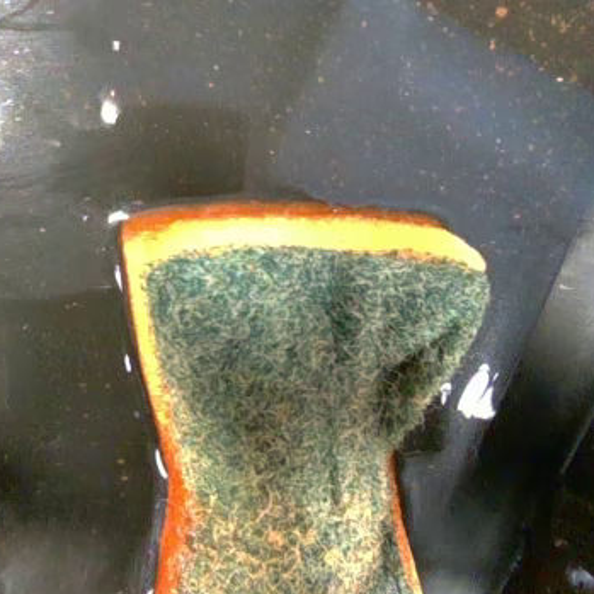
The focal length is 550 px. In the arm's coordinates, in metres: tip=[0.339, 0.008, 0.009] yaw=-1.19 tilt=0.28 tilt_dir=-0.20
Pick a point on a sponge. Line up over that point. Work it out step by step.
Sponge: at (308, 303)
Spot straight below the gripper: (246, 503)
Offset right in the image: about 0.007 m
Offset up in the image: about 0.037 m
Image right, in the arm's axes = (cos(yaw), sin(yaw)) = (cos(-1.19), sin(-1.19)) = (0.372, -0.928)
Image up, in the arm's axes = (-sin(yaw), cos(yaw)) = (0.928, 0.372)
Move = offset right * image right + offset up * image up = 0.007 * (0.372, -0.928) + 0.037 * (0.928, 0.372) = (0.037, 0.007) m
Target = tip + move = (0.339, 0.008) + (0.037, 0.007) = (0.376, 0.015) m
Distance to move = sqrt(0.037^2 + 0.007^2) = 0.038 m
Already lined up (within 0.02 m)? 0.038 >= 0.02, so no
